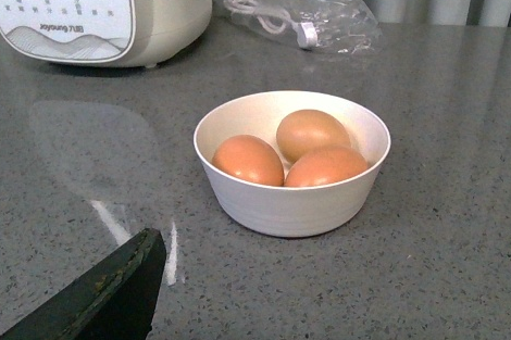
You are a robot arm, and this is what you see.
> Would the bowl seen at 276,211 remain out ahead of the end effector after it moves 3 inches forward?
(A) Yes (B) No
A
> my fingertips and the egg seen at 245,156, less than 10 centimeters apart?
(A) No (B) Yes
A
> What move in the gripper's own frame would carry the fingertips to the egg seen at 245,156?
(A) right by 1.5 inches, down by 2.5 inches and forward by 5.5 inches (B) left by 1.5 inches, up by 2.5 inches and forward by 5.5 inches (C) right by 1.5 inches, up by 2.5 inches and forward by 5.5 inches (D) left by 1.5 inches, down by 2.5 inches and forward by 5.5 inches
D
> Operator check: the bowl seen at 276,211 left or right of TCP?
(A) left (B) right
A
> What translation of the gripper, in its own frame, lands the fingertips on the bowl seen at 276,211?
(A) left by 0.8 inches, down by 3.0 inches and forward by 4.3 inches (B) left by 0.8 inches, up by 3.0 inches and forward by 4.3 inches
A
